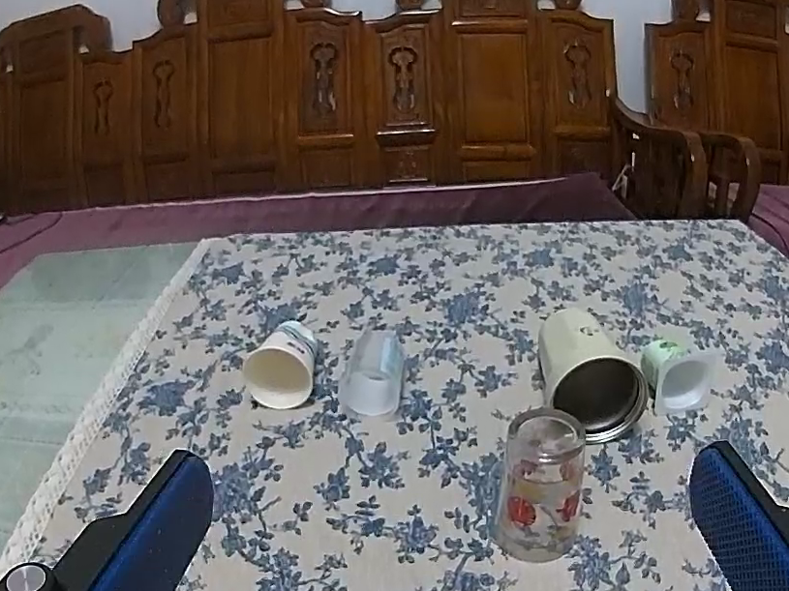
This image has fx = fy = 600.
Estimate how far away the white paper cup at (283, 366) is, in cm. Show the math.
Actual span ≈ 7.1 cm
Edge pixels: (261, 342), (310, 396)
Span in pixels = √((310 - 261)² + (396 - 342)²) = 73 px
Distance = focal length × actual span / span in pixels = 600 × 7.1 / 73 = 58.4 cm
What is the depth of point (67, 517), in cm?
41.4
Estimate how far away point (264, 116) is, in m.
1.568
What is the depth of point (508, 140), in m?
1.613
